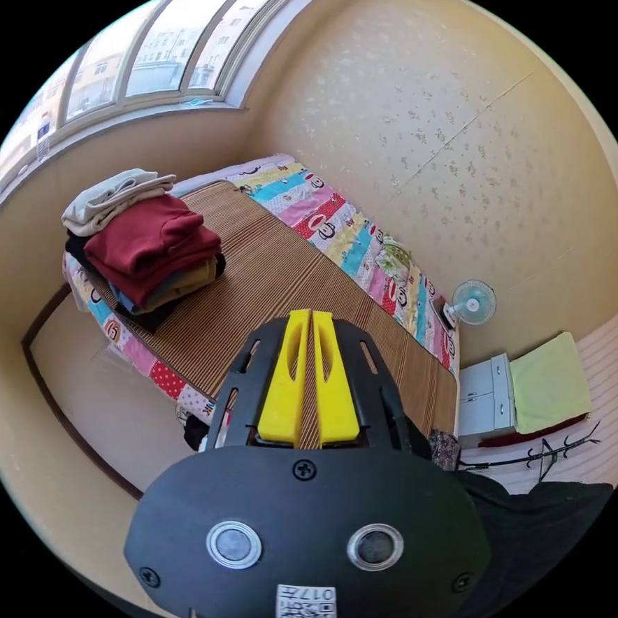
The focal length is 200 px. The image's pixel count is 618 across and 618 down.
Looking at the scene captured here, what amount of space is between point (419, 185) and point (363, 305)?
44.54 inches

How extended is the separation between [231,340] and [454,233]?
182.2 cm

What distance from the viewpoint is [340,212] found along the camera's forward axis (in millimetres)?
1414

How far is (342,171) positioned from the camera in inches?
56.23

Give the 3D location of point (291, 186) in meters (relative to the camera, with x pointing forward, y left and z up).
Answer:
(1.261, 0.133, 0.883)

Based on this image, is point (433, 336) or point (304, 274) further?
point (433, 336)

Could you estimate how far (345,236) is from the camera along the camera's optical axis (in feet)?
4.259

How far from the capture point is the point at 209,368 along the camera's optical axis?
1.852ft

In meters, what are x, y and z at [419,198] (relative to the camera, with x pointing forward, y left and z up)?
(1.299, -0.890, 0.910)

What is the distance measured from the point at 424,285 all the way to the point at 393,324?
0.803 m

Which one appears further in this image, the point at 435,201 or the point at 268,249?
the point at 435,201

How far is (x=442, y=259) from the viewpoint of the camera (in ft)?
5.010

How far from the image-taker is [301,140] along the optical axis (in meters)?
1.349

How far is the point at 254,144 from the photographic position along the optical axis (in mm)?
1500

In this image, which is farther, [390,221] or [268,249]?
[390,221]

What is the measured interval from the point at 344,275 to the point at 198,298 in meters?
0.768

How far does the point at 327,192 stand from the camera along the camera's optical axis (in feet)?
4.857

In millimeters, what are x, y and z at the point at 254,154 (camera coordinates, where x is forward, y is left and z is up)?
(1575, 558, 1549)

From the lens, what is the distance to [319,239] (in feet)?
3.701

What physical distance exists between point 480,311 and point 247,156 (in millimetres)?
2622

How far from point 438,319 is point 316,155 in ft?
5.845
